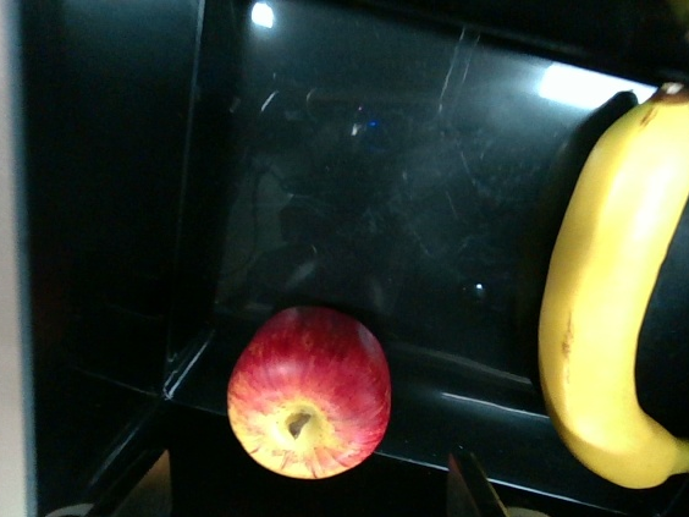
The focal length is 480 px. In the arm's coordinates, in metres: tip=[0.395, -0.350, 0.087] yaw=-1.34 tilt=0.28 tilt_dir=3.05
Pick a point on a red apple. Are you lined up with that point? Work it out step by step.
Red apple: at (308, 391)
Going straight down, the gripper lands at: (319, 426)
Offset right in the image ≈ -0.004 m
Offset up in the image ≈ 0.015 m
Image right, in the arm's axes = (cos(yaw), sin(yaw)) = (cos(-1.34), sin(-1.34)) = (0.229, -0.973)
Image up, in the arm's axes = (-sin(yaw), cos(yaw)) = (0.973, 0.229)
Move = offset right × image right + offset up × image up = -0.004 × (0.229, -0.973) + 0.015 × (0.973, 0.229) = (0.014, 0.007) m
Target = tip + move = (0.395, -0.350) + (0.014, 0.007) = (0.409, -0.343) m
Distance to move = √(0.014² + 0.007²) = 0.016 m
Lined up (within 0.02 m)? 0.016 < 0.02, so yes
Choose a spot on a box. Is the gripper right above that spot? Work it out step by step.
Box: at (116, 245)
Going straight down, the gripper lands at: (319, 426)
Offset right in the image ≈ -0.077 m
Offset up in the image ≈ 0.073 m
Image right, in the arm's axes = (cos(yaw), sin(yaw)) = (cos(-1.34), sin(-1.34)) = (0.229, -0.973)
Image up, in the arm's axes = (-sin(yaw), cos(yaw)) = (0.973, 0.229)
Move = offset right × image right + offset up × image up = -0.077 × (0.229, -0.973) + 0.073 × (0.973, 0.229) = (0.053, 0.092) m
Target = tip + move = (0.395, -0.350) + (0.053, 0.092) = (0.448, -0.258) m
Distance to move = √(0.053² + 0.092²) = 0.106 m
Lined up (within 0.02 m)? 0.106 ≥ 0.02, so no
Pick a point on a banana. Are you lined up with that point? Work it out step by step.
Banana: at (616, 295)
Going straight down, the gripper lands at: (319, 426)
Offset right in the image ≈ 0.116 m
Offset up in the image ≈ 0.050 m
Image right, in the arm's axes = (cos(yaw), sin(yaw)) = (cos(-1.34), sin(-1.34)) = (0.229, -0.973)
Image up, in the arm's axes = (-sin(yaw), cos(yaw)) = (0.973, 0.229)
Move = offset right × image right + offset up × image up = 0.116 × (0.229, -0.973) + 0.050 × (0.973, 0.229) = (0.075, -0.101) m
Target = tip + move = (0.395, -0.350) + (0.075, -0.101) = (0.470, -0.451) m
Distance to move = √(0.075² + (-0.101)²) = 0.126 m
Lined up (within 0.02 m)? 0.126 ≥ 0.02, so no
